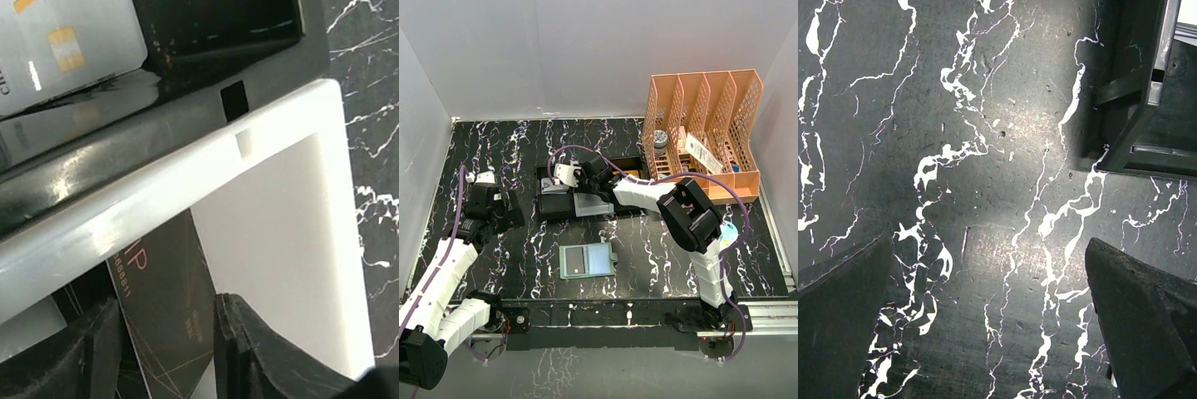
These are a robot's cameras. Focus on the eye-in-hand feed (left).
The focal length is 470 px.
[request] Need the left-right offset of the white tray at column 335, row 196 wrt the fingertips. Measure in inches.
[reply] That's 1.8 inches to the right.
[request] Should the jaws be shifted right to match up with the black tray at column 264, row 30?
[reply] Yes.
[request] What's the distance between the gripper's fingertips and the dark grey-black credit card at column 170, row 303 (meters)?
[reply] My estimate: 0.019 meters.
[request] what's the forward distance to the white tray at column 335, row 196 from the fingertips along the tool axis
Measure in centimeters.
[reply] Around 0.7 centimeters to go.
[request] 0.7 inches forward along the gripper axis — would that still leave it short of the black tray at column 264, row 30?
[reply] Yes.
